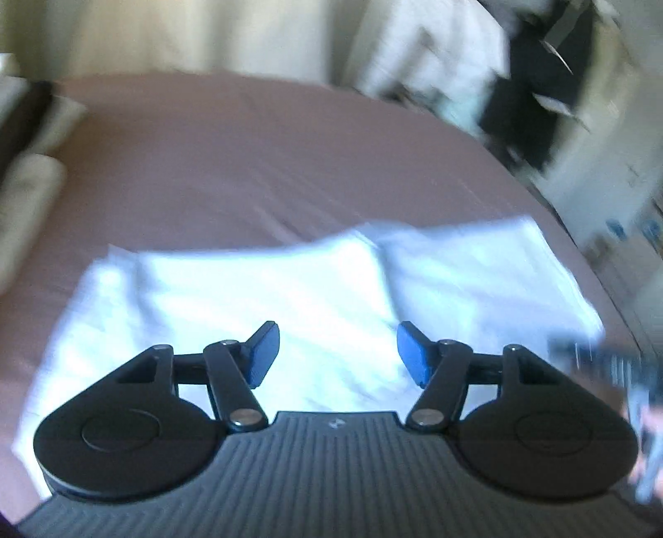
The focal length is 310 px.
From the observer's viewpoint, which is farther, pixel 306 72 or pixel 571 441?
pixel 306 72

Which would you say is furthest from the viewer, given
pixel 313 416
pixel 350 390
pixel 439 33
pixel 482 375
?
pixel 439 33

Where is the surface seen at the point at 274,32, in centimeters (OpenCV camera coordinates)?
(-15.9, -67.3, 66.6)

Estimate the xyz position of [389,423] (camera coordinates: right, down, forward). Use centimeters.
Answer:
(1.3, 3.3, 6.2)

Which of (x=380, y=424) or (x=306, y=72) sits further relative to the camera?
(x=306, y=72)

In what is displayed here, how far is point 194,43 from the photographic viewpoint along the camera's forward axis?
614mm

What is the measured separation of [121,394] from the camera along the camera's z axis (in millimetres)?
62

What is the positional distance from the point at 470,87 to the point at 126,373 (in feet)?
4.31

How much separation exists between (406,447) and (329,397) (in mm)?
173

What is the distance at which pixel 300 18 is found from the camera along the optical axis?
65.7 cm

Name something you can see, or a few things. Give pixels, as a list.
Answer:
- brown bed cover [256, 165]
- white garment [256, 298]

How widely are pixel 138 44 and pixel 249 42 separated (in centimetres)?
32.7

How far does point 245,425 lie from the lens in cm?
6.1

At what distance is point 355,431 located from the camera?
6.0 centimetres

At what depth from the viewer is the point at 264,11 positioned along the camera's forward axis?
0.61 metres

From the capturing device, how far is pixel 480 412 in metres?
0.06

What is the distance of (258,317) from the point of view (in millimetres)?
243

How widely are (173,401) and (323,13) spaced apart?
0.99 meters
